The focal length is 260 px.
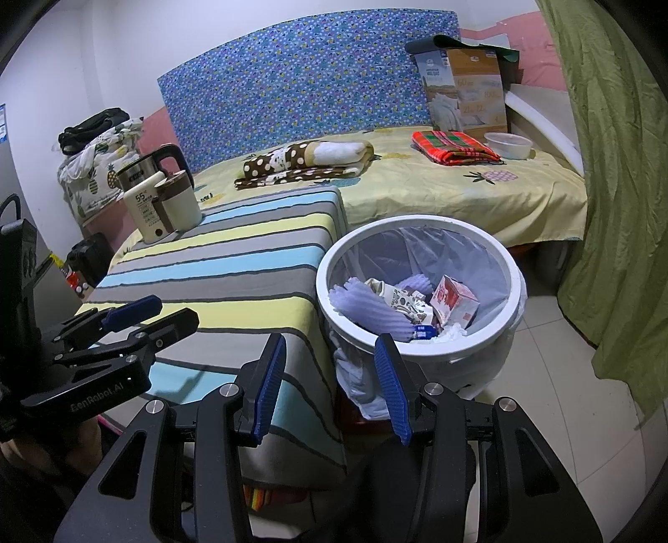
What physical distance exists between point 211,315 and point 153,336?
0.176 m

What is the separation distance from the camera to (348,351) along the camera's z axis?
0.284 m

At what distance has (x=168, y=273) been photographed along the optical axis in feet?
1.343

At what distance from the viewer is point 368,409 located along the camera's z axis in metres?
0.268

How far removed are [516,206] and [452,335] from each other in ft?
1.773

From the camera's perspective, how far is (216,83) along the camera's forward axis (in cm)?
116.4

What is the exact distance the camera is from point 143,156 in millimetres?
465

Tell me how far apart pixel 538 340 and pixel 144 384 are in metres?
0.982

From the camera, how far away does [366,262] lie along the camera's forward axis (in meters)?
0.384

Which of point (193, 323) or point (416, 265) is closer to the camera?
point (193, 323)

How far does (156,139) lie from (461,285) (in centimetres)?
192.5

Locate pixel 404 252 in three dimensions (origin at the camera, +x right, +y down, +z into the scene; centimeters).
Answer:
(12.4, -3.8, 39.3)

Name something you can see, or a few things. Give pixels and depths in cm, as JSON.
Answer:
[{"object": "red-and-white carton", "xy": [453, 301], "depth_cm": 29.4}, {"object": "striped table", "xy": [234, 267], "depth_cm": 37.1}, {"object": "white-rimmed trash bin", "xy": [418, 222], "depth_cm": 36.3}]

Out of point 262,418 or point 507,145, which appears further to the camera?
point 507,145

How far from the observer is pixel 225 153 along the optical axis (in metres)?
1.479

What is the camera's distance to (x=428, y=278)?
39.4 cm

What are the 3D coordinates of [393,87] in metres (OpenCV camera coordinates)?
(0.390, -1.107, 1.172)

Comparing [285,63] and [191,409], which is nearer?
[191,409]
